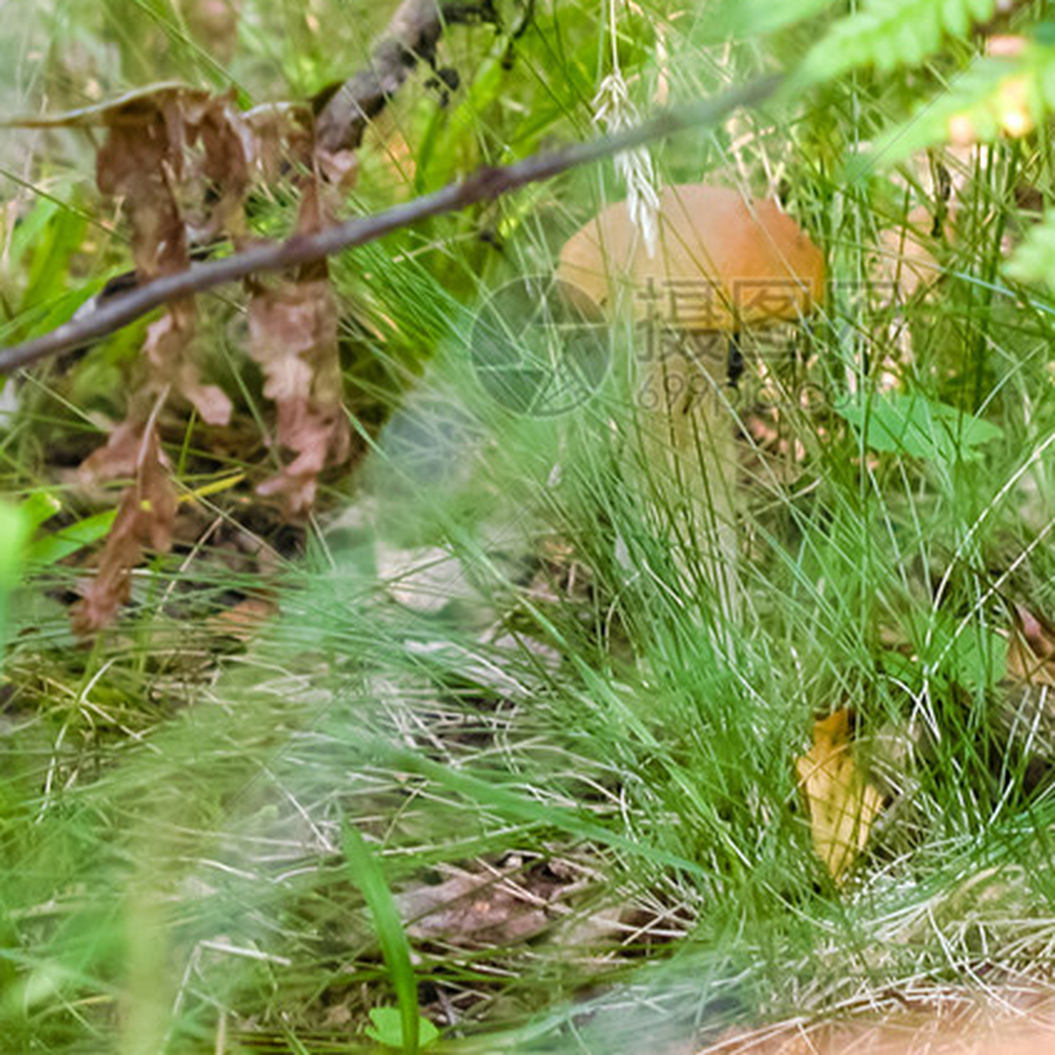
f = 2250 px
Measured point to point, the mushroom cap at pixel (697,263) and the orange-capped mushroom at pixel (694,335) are 3.1 centimeters apart.
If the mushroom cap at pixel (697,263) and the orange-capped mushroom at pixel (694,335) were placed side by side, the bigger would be the orange-capped mushroom.
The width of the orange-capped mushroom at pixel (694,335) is 8.4 centimeters.
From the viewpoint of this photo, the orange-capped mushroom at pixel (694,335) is 77.2 centimeters away.
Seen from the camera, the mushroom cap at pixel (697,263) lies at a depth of 75.2 centimeters.
